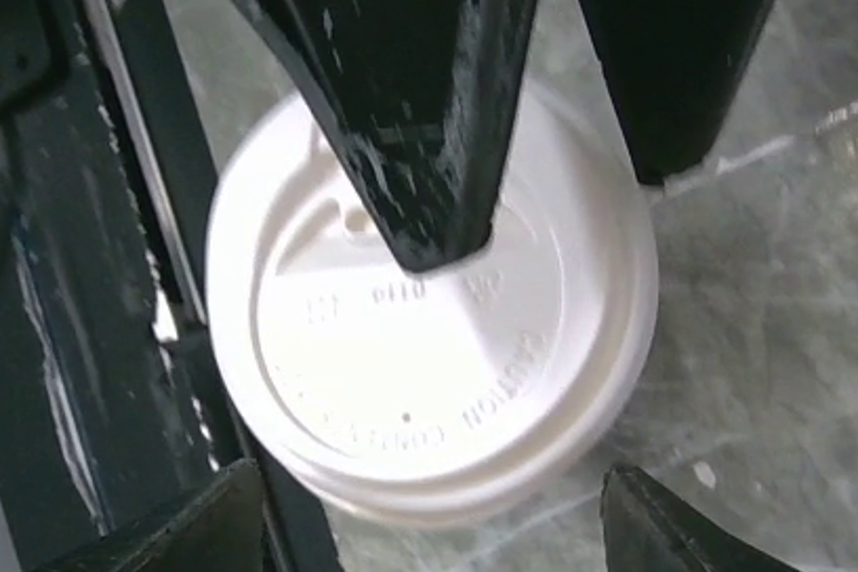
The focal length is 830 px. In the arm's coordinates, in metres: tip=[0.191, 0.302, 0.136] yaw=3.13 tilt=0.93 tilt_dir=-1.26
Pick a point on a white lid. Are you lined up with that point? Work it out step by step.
White lid: pixel (430, 398)
Spot straight below the gripper: (432, 480)
Gap right in the image ≈ 0.001 m
Gap up in the image ≈ 0.015 m
Image right, in the arm's axes = (cos(yaw), sin(yaw)) = (cos(3.13), sin(3.13)) = (-1.000, 0.012)
Image up, in the arm's axes = (-sin(yaw), cos(yaw)) = (-0.012, -1.000)
Move = gap right * image right + gap up * image up = 0.001 * (-1.000, 0.012) + 0.015 * (-0.012, -1.000) = (-0.001, -0.015) m
New position = tip + move = (0.191, 0.302) + (-0.001, -0.015) = (0.190, 0.287) m
Length of the move = sqrt((-0.001)^2 + (-0.015)^2) = 0.015 m
Lined up (within 0.02 m)? 0.015 < 0.02, so yes
